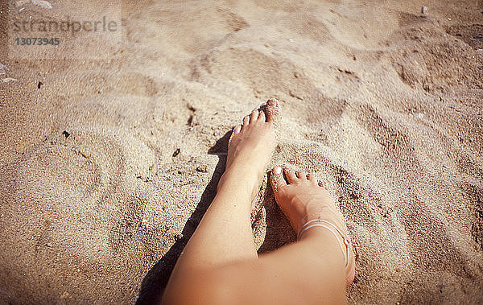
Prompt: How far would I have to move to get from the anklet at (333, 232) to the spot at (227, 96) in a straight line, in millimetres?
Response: 369 millimetres

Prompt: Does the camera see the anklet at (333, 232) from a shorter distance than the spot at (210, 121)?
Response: Yes

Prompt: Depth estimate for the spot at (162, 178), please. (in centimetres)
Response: 56.4 centimetres

